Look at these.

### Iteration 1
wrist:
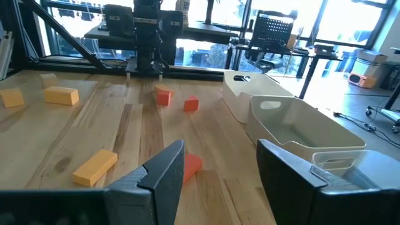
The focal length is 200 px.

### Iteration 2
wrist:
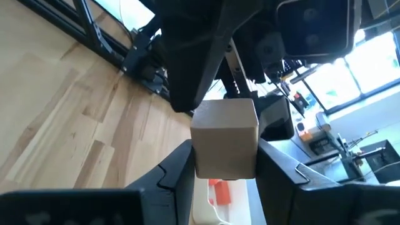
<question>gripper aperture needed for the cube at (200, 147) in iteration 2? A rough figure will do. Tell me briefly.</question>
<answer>The cube at (200, 147) in iteration 2 measures 3 cm across.</answer>
